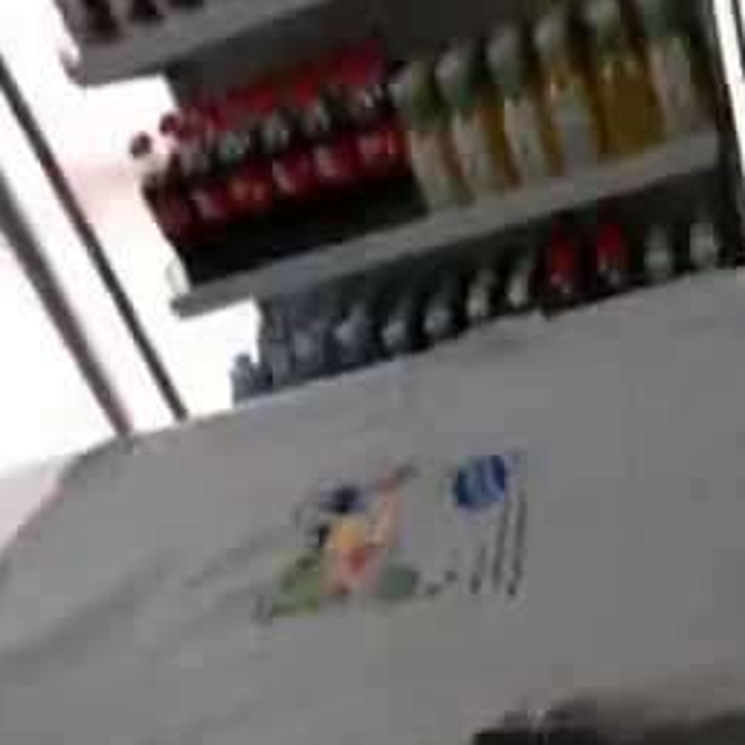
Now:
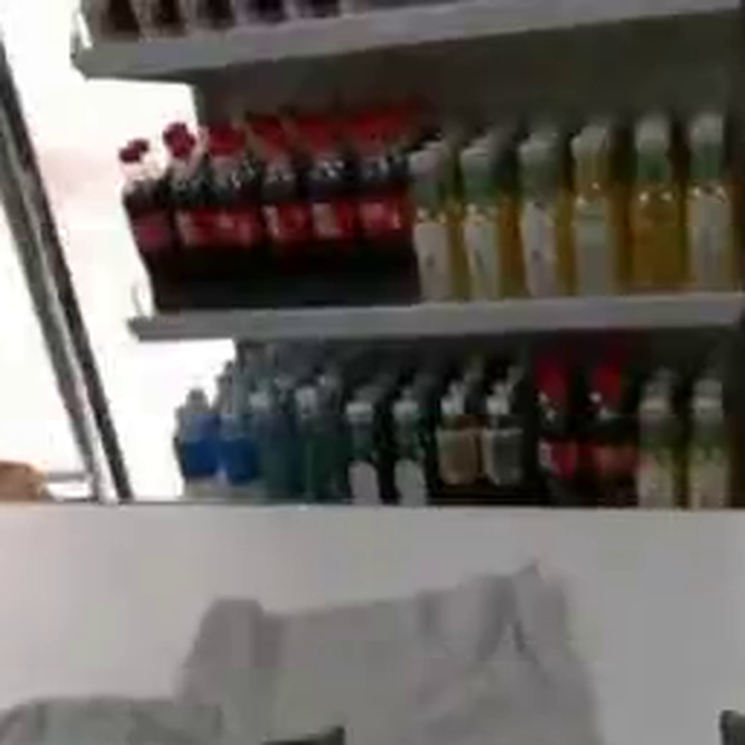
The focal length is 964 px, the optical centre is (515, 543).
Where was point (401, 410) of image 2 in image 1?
[431, 322]
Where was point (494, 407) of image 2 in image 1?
[514, 296]
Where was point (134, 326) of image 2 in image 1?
[175, 305]
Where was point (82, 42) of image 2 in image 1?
[71, 54]
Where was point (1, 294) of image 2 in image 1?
[22, 324]
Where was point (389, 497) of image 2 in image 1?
hidden
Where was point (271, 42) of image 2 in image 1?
[243, 10]
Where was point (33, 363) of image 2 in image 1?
[67, 382]
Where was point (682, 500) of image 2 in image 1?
hidden
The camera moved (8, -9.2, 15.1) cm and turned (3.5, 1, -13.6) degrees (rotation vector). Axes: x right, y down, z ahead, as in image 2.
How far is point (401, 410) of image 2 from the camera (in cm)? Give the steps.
In image 1: (431, 322)
Lens distortion: small
Corrected for the turn = (431, 322) rotated by (-3.5, -1, 13.6) degrees = (462, 367)
Shift in x = 462 - 401 = 61 px
Pixels from centre = 462 - 515 = -53 px
Depth = (focal length · move right - pixels from centre · move ahead) / shift = (964 · 8 - (-53) · 15.1) / 61 = (7712 - (-800.3)) / 61 = 8512.3 / 61 = 139.5 cm
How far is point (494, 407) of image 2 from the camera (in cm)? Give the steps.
In image 1: (514, 296)
Lens distortion: small
Corrected for the turn = (514, 296) rotated by (-3.5, -1, 13.6) degrees = (548, 362)
Shift in x = 548 - 494 = 54 px
Pixels from centre = 548 - 515 = 33 px
Depth = (focal length · move right - pixels from centre · move ahead) / shift = (964 · 8 - 33 · 15.1) / 54 = (7712 - 498.3) / 54 = 7213.7 / 54 = 133.6 cm
